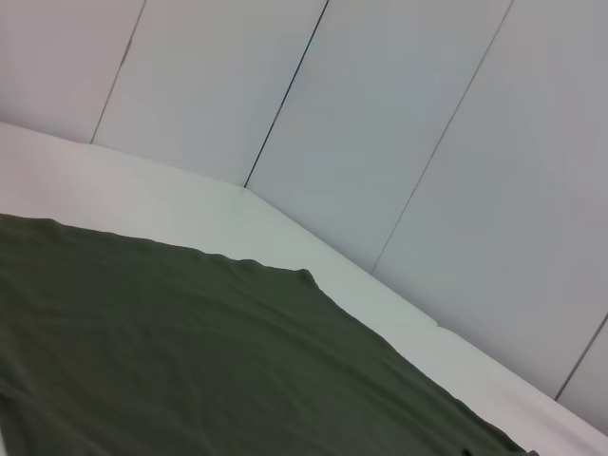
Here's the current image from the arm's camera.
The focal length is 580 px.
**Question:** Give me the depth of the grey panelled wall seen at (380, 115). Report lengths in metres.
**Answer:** 1.124m

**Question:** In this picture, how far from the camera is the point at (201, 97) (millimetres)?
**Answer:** 1124mm

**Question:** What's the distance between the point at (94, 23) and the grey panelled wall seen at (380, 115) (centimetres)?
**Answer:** 53.2cm

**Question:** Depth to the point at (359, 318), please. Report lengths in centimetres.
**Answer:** 79.5cm

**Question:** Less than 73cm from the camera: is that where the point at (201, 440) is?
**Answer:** yes

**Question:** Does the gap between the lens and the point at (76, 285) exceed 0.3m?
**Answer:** yes

